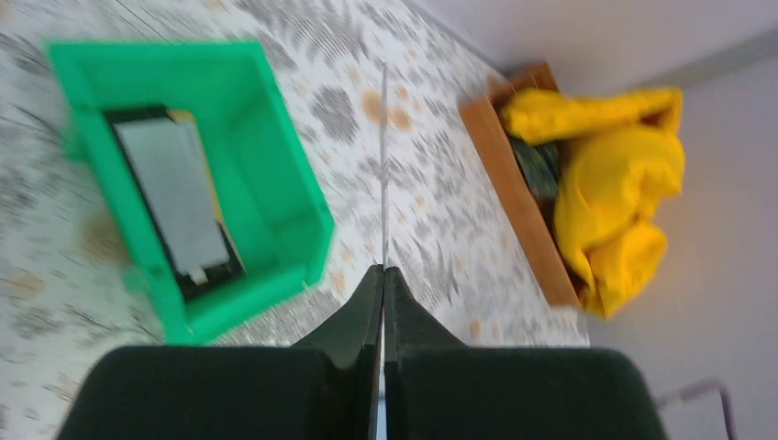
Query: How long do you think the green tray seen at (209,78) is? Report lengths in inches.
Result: 7 inches
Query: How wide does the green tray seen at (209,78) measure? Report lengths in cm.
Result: 12 centimeters
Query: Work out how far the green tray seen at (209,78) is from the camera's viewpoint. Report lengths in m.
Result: 0.27 meters
